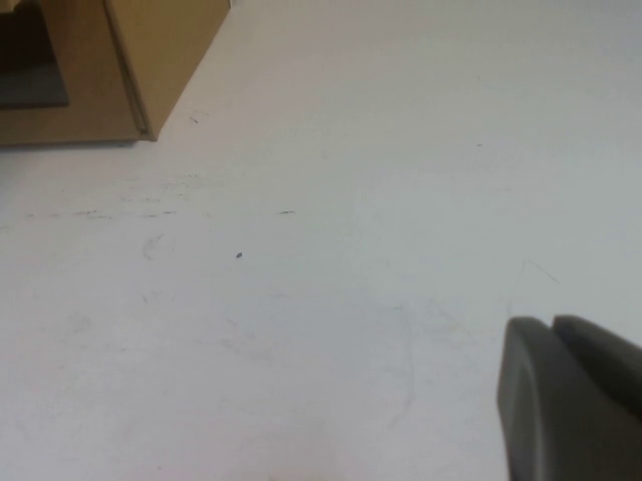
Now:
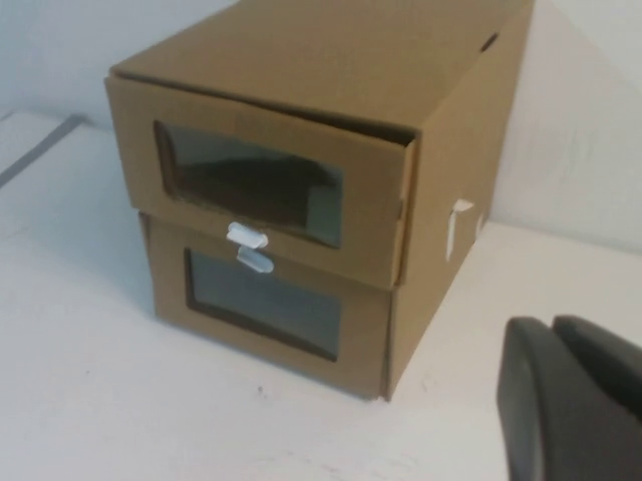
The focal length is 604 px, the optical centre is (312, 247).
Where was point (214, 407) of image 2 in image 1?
out of view
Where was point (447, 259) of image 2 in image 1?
out of view
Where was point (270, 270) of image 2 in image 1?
out of view
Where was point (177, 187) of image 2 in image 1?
out of view
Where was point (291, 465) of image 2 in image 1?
[31, 224]
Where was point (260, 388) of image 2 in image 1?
out of view
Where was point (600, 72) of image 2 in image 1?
out of view
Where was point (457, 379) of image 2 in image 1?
[233, 103]
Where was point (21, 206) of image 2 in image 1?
out of view
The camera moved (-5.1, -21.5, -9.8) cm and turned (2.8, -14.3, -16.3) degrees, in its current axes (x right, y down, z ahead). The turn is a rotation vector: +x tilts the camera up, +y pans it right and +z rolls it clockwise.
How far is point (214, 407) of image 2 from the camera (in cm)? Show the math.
Match in image 1: out of view, so can't triangulate
Depth: about 56.8 cm
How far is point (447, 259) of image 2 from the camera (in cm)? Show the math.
Match in image 1: out of view, so can't triangulate
Depth: about 63.0 cm
